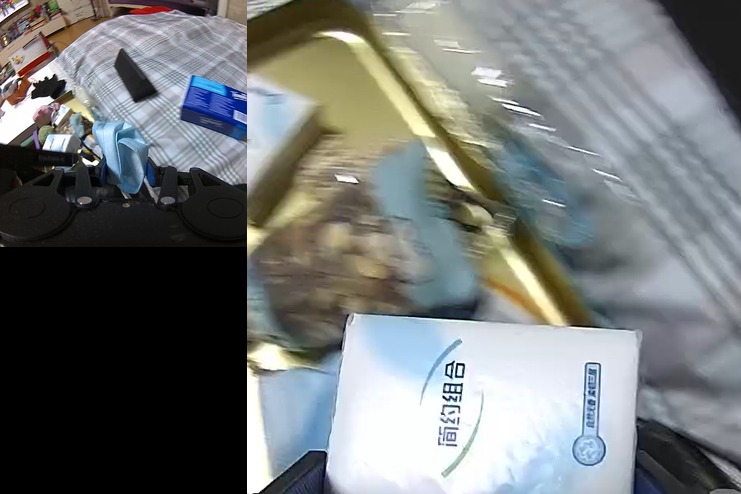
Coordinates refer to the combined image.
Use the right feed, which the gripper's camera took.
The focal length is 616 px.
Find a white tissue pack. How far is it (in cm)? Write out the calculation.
Position in the image: (486, 435)
Endpoints: (332, 417), (636, 437)
Span in the image = sqrt((636 - 332)^2 + (437 - 417)^2) = 305 px
Real span ≈ 6.8 cm
Depth = focal length * real span / span in the image = 616 * 6.8 / 305 = 13.7 cm
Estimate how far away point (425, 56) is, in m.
0.256
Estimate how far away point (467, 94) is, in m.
0.256
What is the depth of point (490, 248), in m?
0.316
